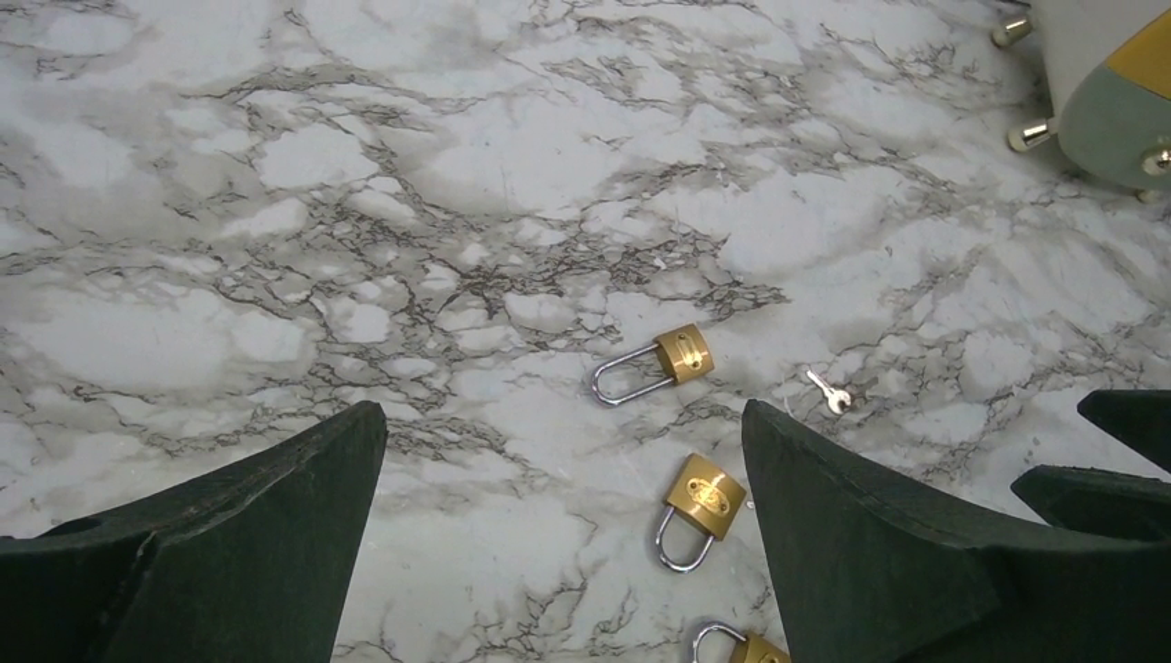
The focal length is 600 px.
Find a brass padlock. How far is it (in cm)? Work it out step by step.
Location: (704, 497)
Edge pixels: (667, 567), (720, 470)
Size in the image = sqrt((720 - 667)**2 + (567 - 470)**2) = 111 px
True size ~ 5.7 cm
Depth = focal length * true size / size in the image = 600 * 5.7 / 111 = 30.8 cm
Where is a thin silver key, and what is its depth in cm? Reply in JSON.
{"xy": [840, 399], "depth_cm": 37.3}
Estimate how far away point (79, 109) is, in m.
0.29
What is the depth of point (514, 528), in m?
0.29
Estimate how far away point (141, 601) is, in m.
0.07
